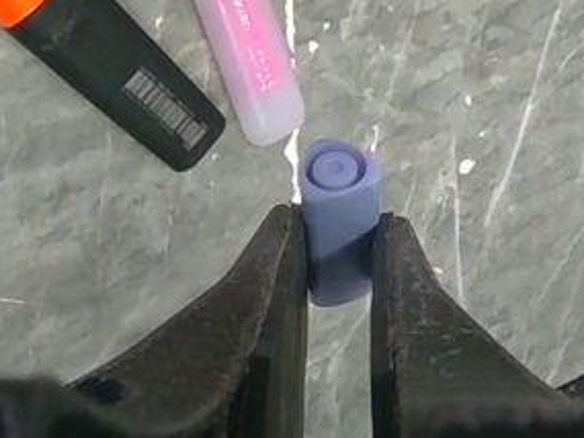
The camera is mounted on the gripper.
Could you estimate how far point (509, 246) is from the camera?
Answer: 40.1 centimeters.
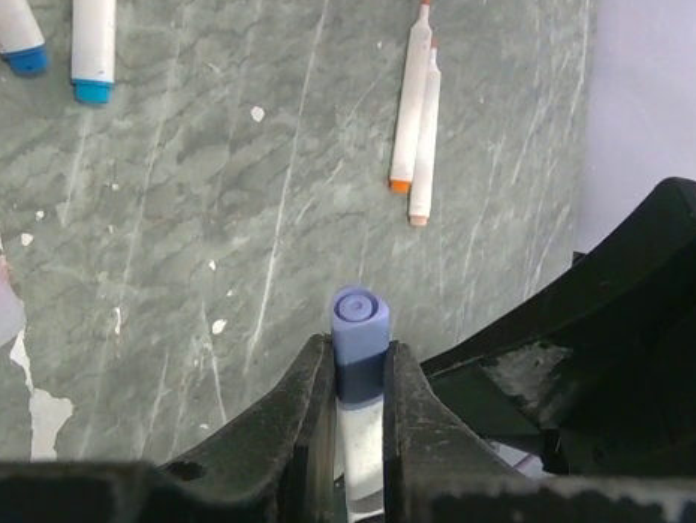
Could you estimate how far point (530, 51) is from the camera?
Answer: 51.1 centimeters.
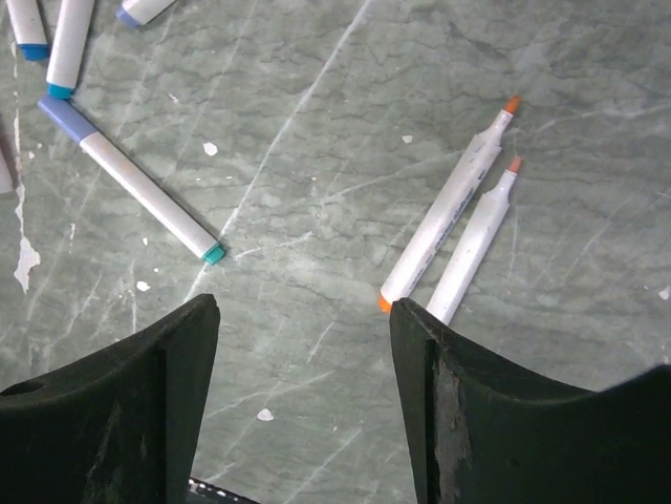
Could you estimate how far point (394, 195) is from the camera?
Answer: 21.7 centimeters.
